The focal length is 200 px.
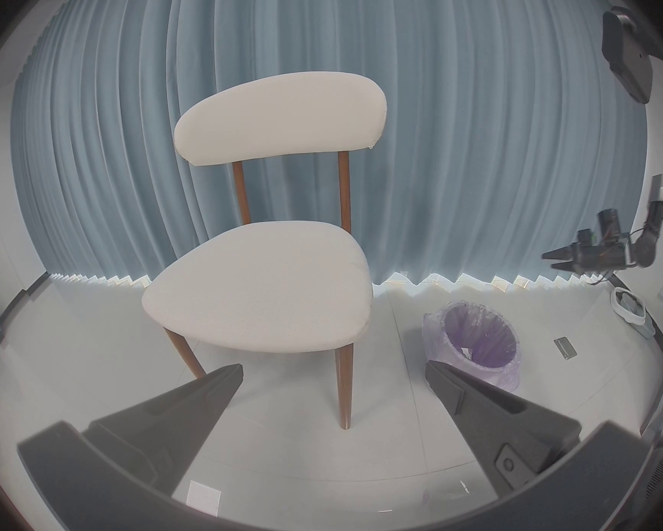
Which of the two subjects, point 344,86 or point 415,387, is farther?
point 415,387

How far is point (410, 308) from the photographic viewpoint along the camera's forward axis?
83.0 cm

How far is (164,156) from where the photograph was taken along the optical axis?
0.585 m

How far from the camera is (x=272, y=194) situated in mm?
715

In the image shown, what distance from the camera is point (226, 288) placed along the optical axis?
27.9 cm

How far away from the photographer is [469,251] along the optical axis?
2.659 feet

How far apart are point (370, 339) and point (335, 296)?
0.523 meters

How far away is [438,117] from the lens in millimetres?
534

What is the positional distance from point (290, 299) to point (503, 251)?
1.048 metres

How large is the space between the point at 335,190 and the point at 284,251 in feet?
1.409

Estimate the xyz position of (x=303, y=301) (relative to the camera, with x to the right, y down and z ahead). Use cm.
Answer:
(-3.6, 4.7, 25.5)

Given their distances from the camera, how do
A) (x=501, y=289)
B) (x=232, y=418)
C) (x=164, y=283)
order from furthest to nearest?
(x=501, y=289), (x=232, y=418), (x=164, y=283)

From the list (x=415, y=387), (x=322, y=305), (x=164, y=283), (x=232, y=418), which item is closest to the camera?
(x=322, y=305)

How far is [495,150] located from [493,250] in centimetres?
48.1

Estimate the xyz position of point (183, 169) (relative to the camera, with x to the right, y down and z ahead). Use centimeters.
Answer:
(-56.3, -36.9, 60.1)

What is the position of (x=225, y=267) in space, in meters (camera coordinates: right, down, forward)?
(-0.189, 0.002, 0.328)

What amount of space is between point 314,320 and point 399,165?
0.651 meters

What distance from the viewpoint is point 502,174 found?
2.139 feet

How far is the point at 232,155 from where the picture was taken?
1.319 ft

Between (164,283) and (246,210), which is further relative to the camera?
(246,210)

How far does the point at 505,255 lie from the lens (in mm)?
853

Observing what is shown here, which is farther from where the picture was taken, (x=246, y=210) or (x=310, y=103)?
(x=246, y=210)

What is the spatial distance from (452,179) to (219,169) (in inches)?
36.39
